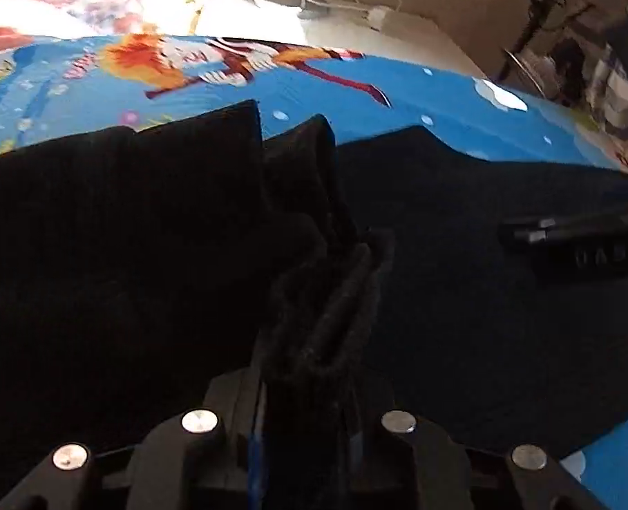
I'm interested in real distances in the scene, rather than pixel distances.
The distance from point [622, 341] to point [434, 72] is 44 centimetres.
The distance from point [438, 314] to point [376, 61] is 41 centimetres.
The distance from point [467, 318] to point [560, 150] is 39 centimetres.
